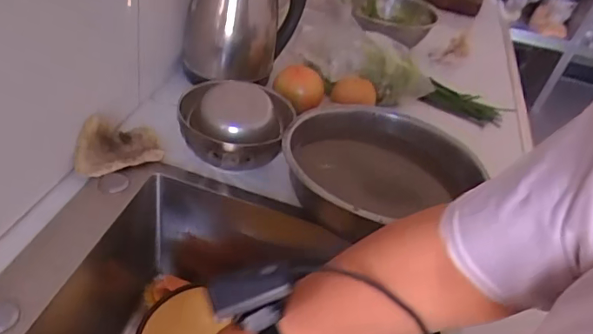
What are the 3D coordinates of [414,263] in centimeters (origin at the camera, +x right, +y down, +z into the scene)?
(8.6, 7.3, 38.8)

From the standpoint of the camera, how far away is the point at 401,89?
85.7 cm

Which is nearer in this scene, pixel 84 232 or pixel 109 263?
pixel 84 232

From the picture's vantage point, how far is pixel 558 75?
2376 mm

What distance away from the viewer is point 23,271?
46.6cm

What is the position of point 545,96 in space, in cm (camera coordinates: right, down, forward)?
(110.3, -31.1, 244.6)

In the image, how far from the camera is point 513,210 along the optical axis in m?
0.316

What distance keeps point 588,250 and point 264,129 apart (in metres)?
0.412

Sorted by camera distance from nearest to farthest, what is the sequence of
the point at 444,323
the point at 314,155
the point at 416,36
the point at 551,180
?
the point at 551,180 → the point at 444,323 → the point at 314,155 → the point at 416,36

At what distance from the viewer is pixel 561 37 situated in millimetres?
2280

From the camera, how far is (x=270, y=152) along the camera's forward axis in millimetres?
615

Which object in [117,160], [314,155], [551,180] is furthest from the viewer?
[314,155]

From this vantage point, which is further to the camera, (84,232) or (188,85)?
(188,85)

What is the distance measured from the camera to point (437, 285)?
1.266 feet

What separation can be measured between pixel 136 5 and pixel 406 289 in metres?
0.654

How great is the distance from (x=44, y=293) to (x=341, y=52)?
52.8 centimetres

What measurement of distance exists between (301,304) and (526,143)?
690mm

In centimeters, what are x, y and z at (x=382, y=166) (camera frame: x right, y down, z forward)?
(11.7, 0.0, 73.0)

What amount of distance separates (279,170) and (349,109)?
0.125 m

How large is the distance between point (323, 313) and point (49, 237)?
12.19 inches

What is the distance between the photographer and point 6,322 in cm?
41.8

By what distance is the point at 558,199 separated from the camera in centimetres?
29.1

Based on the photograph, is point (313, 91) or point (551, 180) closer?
point (551, 180)
